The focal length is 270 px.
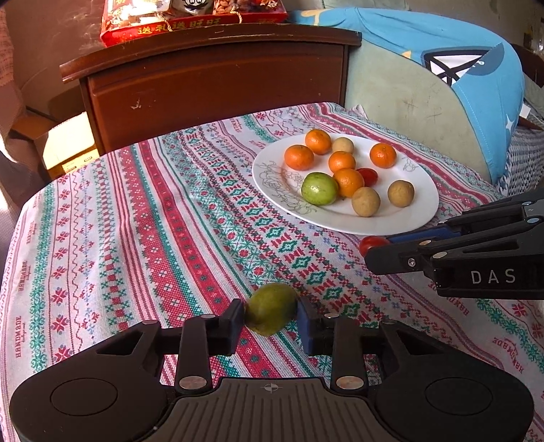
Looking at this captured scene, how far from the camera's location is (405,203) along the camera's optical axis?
234 millimetres

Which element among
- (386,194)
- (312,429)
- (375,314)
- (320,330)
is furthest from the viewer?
(386,194)

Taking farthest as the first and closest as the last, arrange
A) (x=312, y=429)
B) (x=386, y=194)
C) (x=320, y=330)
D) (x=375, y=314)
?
(x=386, y=194)
(x=375, y=314)
(x=320, y=330)
(x=312, y=429)

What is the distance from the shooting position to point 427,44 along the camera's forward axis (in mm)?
290

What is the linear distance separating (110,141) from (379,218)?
14.37 inches

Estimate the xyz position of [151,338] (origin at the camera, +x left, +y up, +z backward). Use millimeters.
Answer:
(41, -39, -78)

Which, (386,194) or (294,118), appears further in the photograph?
(294,118)

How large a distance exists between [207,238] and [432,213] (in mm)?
207

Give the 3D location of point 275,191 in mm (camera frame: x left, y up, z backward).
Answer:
(-3, 28, -248)

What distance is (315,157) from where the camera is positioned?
1.039 feet

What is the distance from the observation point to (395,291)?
6.87 inches

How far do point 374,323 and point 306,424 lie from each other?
5.12 inches

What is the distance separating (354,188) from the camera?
0.238 metres

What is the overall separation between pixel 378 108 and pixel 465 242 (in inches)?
16.50

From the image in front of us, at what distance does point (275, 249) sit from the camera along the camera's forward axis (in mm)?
210

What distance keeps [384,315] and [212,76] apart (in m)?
0.375

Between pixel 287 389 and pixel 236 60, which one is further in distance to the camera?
pixel 236 60

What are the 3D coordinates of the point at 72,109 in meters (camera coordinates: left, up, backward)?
(0.561, 0.329, -0.554)

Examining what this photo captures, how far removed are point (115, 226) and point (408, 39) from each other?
1.580 ft

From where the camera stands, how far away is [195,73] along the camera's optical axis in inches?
13.20

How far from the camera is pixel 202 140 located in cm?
36.1

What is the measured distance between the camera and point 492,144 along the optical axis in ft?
0.880

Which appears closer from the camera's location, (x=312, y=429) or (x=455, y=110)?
(x=312, y=429)
